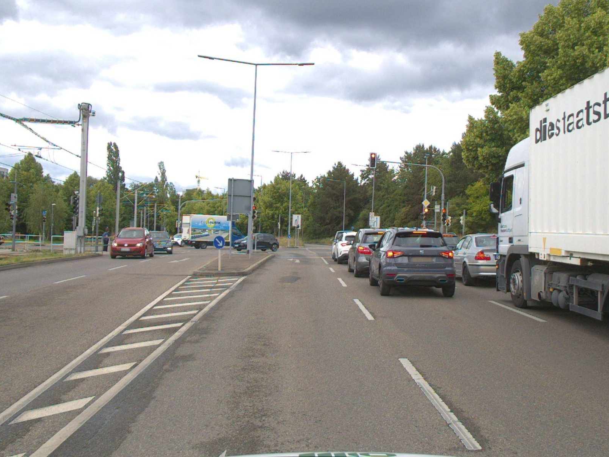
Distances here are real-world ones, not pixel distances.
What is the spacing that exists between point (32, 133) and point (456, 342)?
31746mm

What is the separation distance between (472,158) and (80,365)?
84.0ft

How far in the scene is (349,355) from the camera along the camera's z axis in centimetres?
749

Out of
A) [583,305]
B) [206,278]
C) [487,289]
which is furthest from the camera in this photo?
[206,278]

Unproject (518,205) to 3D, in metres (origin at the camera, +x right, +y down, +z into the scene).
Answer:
(4.30, -0.44, 12.30)

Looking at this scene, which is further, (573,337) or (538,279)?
(538,279)

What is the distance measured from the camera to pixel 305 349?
7924mm

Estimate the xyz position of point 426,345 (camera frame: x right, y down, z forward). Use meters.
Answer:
(1.62, 1.48, 8.16)

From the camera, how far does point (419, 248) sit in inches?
537

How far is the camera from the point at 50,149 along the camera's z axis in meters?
34.4

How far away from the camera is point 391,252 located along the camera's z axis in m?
13.9

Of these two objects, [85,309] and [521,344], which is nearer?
[521,344]

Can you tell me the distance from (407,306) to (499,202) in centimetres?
316

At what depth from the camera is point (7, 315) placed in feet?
34.3

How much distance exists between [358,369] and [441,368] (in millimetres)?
954

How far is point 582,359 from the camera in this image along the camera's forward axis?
7359 mm

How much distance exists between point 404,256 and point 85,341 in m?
7.54

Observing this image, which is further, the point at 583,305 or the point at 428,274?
the point at 428,274

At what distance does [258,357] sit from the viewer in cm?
737

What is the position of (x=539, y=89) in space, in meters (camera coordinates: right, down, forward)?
(11.46, -6.45, 29.72)

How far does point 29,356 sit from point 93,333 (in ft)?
4.97

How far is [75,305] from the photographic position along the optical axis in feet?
38.8

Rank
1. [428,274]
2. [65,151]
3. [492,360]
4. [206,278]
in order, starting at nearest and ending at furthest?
[492,360], [428,274], [206,278], [65,151]
